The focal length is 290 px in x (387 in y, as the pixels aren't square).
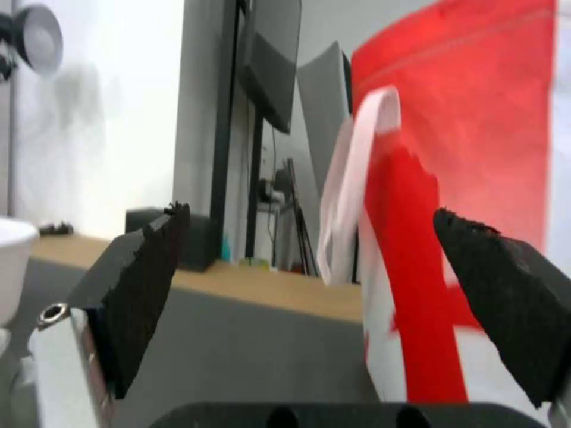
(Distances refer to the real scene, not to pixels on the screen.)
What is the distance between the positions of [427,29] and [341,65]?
149.4 cm

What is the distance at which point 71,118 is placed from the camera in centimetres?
88.5

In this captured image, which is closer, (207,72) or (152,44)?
(152,44)

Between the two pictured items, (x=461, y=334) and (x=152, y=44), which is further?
(x=152, y=44)

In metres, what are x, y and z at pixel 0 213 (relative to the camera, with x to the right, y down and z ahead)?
(-0.892, -0.002, 0.893)

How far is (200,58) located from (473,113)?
943 millimetres

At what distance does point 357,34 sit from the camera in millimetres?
2983

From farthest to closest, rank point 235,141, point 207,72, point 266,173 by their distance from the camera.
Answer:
1. point 266,173
2. point 235,141
3. point 207,72

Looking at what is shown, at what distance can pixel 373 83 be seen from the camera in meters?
0.229

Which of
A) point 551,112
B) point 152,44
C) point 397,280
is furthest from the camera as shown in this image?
point 152,44

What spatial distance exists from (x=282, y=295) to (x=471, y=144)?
0.515 meters

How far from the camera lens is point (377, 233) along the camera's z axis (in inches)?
9.05

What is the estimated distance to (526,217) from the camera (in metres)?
0.160

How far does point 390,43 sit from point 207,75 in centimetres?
91.8

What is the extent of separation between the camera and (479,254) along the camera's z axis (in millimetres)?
100

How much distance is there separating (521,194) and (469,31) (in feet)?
0.255

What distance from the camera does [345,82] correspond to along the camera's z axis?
1.601 metres

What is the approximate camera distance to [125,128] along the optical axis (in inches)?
34.20

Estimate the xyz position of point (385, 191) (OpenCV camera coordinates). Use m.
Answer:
(0.074, -0.013, 0.219)

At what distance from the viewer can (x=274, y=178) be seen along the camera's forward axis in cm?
274.1

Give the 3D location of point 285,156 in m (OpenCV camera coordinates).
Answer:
(-0.019, -0.458, 3.065)

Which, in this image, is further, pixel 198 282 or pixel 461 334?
pixel 198 282

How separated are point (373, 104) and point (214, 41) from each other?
3.177 feet
